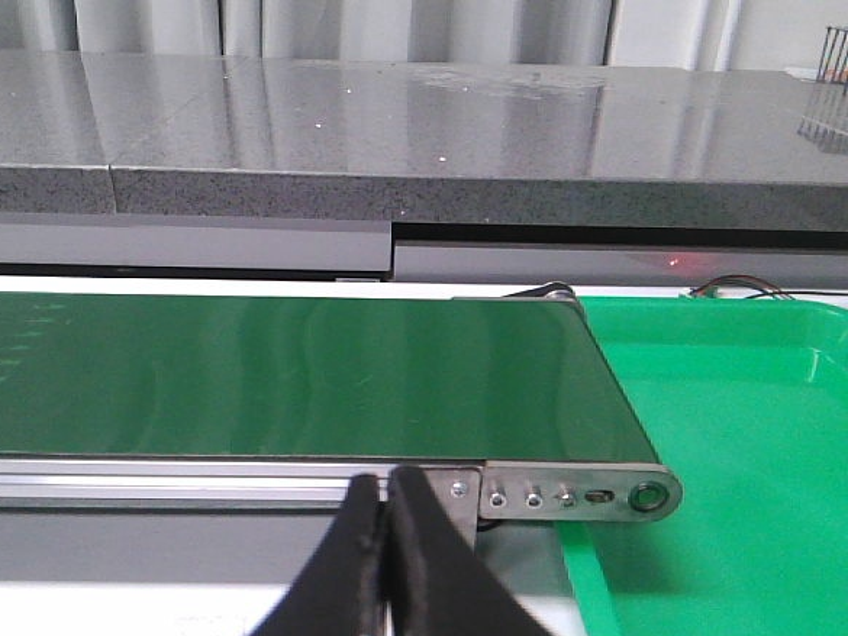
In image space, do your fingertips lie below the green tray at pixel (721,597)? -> no
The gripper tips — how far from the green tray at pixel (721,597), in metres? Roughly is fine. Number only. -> 0.26
